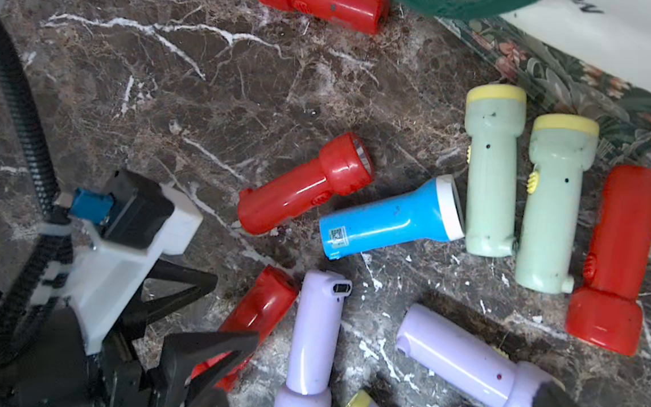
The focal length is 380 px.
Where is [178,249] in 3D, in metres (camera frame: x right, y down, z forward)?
(-0.086, 0.025, 0.247)

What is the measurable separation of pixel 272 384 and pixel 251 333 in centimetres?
8.0

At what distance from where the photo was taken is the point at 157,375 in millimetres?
257

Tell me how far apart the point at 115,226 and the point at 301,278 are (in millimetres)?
168

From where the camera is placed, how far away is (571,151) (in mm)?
246

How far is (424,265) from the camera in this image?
318 millimetres

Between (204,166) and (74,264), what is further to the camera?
(204,166)

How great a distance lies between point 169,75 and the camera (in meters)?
0.424

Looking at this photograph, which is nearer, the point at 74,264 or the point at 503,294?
the point at 74,264

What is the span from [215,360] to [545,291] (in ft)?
0.833

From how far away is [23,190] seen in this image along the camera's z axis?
48.0 cm

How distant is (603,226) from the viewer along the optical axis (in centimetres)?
24.8

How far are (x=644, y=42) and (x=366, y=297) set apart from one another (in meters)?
0.255

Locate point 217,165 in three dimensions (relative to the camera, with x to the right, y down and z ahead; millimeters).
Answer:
(-103, -35, 396)

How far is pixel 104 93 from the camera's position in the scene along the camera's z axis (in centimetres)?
45.2

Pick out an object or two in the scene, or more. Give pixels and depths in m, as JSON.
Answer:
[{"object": "blue flashlight", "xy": [387, 218], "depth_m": 0.297}]

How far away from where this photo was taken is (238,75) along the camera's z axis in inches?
15.58

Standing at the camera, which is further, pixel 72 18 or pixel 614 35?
pixel 72 18
